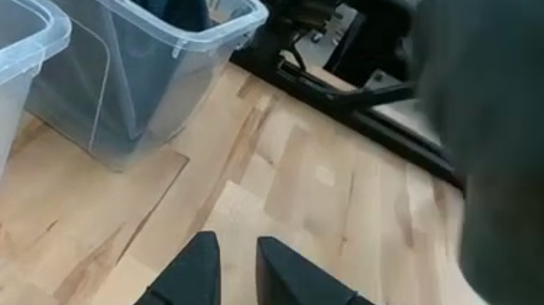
Between the surface at (510, 126) and the surface at (329, 194), what's the distance? The distance from the surface at (510, 126) to the surface at (329, 194) is 0.380 metres.
Which is closest to the camera between the surface at (58, 151) and the surface at (442, 175)? Of the surface at (58, 151) and the surface at (442, 175), the shallower in depth is the surface at (58, 151).
Kindly provide the distance between the surface at (442, 175) and the surface at (275, 44). A string stretched from the surface at (442, 175) to the surface at (275, 44) would measure 0.313 metres.
Report the depth value at the surface at (275, 44). The distance from the camera to the surface at (275, 44) is 0.701 metres.
the depth at the surface at (133, 249)? In this image, the depth of the surface at (133, 249) is roughly 0.344 metres.
I need to know which of the surface at (510, 126) and the surface at (329, 194) is farther from the camera. Ranking the surface at (510, 126) and the surface at (329, 194) by depth, the farther comes out as the surface at (329, 194).
Find the distance between the surface at (226, 74) and the camera. The distance between the camera and the surface at (226, 74) comes out to 0.669 metres.
Please estimate how far the surface at (226, 74) lies from the surface at (58, 151). A string stretched from the surface at (226, 74) to the surface at (58, 151) would measure 0.326 metres.
